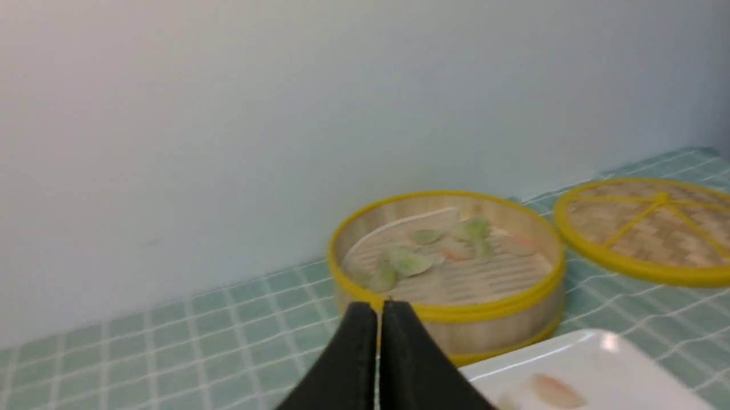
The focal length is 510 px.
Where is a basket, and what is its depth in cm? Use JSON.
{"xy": [505, 315], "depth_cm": 47.0}
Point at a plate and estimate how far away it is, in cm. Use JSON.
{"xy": [591, 359], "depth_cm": 47.7}
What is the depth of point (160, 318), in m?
0.604
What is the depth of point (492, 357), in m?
0.494
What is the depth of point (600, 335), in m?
0.483
